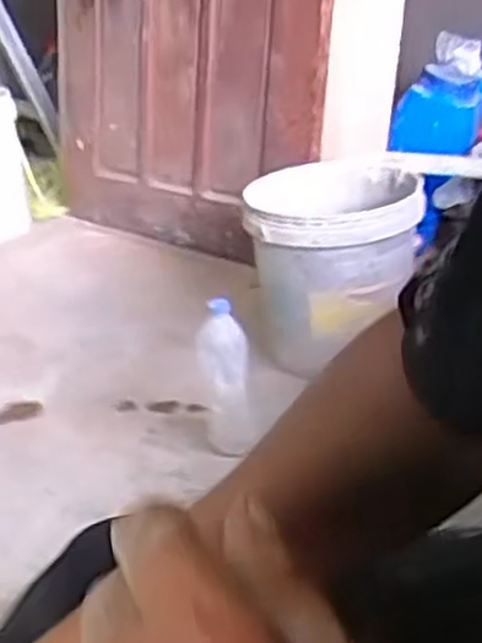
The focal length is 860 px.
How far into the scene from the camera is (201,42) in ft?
6.231

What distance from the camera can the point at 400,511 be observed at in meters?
0.441

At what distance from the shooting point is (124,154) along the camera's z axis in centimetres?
214.2

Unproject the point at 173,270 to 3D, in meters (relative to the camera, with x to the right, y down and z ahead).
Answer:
(-0.158, -0.118, 2.018)

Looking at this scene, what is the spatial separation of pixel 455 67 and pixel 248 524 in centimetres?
155.9

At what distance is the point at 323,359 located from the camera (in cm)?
149.7

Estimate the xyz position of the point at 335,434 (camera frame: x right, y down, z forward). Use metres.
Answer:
(0.048, 0.057, 0.433)

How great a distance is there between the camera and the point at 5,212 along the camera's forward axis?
2.418 m

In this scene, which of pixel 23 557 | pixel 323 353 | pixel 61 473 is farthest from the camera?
pixel 323 353

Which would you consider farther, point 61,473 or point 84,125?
point 84,125

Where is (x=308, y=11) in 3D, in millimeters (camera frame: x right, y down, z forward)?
(131, -609, 1773)

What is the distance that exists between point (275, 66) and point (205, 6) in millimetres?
208

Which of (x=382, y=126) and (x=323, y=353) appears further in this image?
(x=382, y=126)

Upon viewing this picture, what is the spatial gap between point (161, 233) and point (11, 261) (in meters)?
0.377

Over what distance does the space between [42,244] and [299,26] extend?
864mm

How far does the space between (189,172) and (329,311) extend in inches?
29.14

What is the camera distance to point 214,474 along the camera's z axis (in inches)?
51.54

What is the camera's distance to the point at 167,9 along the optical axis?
1910mm

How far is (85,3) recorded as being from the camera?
7.232ft

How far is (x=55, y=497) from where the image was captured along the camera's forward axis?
4.154 feet

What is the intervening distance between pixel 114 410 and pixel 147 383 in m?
0.091

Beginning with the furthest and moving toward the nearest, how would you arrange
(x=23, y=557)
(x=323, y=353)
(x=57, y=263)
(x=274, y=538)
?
(x=57, y=263) → (x=323, y=353) → (x=23, y=557) → (x=274, y=538)

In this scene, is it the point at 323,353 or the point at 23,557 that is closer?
the point at 23,557
